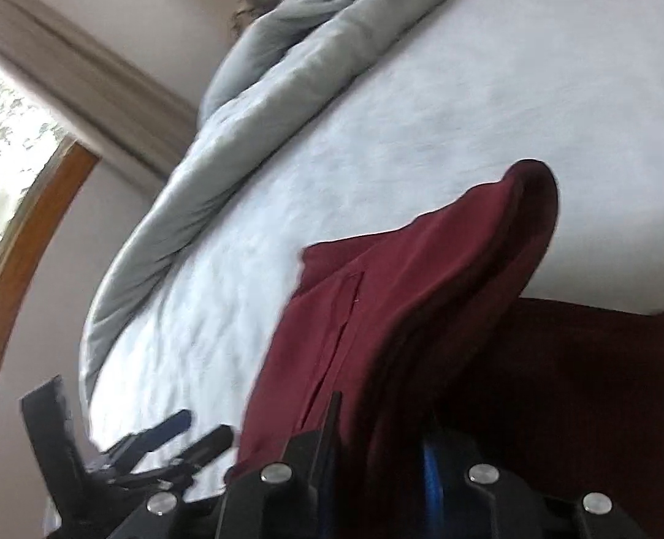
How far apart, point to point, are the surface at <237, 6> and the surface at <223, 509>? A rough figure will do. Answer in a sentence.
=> The segment joining the surface at <237, 6> and the surface at <223, 509> has a length of 204 cm.
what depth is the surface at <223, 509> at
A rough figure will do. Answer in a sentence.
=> In this image, the depth of the surface at <223, 509> is roughly 7 cm.
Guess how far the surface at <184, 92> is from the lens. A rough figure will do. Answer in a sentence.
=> The surface at <184, 92> is at a depth of 128 cm.
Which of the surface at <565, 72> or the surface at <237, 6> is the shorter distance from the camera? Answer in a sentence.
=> Between the surface at <565, 72> and the surface at <237, 6>, the lens is nearest to the surface at <565, 72>.
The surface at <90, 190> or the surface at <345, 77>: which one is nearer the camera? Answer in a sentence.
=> Between the surface at <345, 77> and the surface at <90, 190>, the nearer to the camera turns out to be the surface at <345, 77>.
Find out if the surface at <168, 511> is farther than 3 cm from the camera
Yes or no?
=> Yes.
